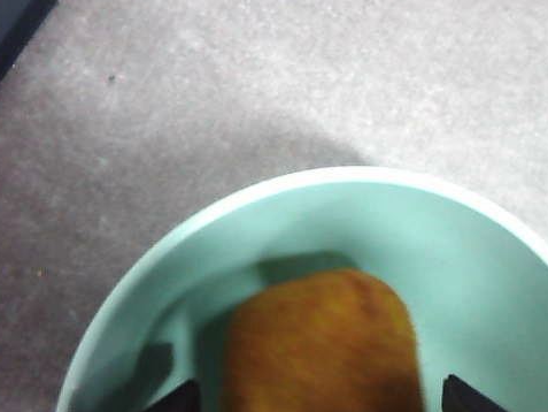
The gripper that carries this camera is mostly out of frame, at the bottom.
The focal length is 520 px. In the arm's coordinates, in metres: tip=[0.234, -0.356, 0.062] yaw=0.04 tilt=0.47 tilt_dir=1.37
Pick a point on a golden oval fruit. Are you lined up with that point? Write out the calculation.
Golden oval fruit: at (324, 409)
Where the gripper would land: (327, 393)
Error right in the picture ≈ -0.002 m
Error up in the picture ≈ -0.002 m
Picture right, in the arm's axes = (cos(yaw), sin(yaw)) = (cos(0.04), sin(0.04)) = (0.999, 0.040)
Picture up, in the arm's axes = (-sin(yaw), cos(yaw)) = (-0.040, 0.999)
Move = error right × picture right + error up × picture up = -0.002 × (0.999, 0.040) + (-0.002) × (-0.040, 0.999) = (-0.002, -0.002) m
Target = tip + move = (0.234, -0.356) + (-0.002, -0.002) = (0.232, -0.358) m
Length of the move = √((-0.002)² + (-0.002)²) = 0.003 m
Lined up (within 0.02 m)? 0.003 < 0.02, so yes
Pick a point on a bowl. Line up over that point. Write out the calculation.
Bowl: at (499, 291)
Where the gripper would land: (327, 393)
Error right in the picture ≈ 0.044 m
Error up in the picture ≈ 0.024 m
Picture right, in the arm's axes = (cos(yaw), sin(yaw)) = (cos(0.04), sin(0.04)) = (0.999, 0.040)
Picture up, in the arm's axes = (-sin(yaw), cos(yaw)) = (-0.040, 0.999)
Move = error right × picture right + error up × picture up = 0.044 × (0.999, 0.040) + 0.024 × (-0.040, 0.999) = (0.043, 0.026) m
Target = tip + move = (0.234, -0.356) + (0.043, 0.026) = (0.277, -0.330) m
Length of the move = √(0.043² + 0.026²) = 0.050 m
Lined up already (within 0.02 m)? 0.050 ≥ 0.02, so no
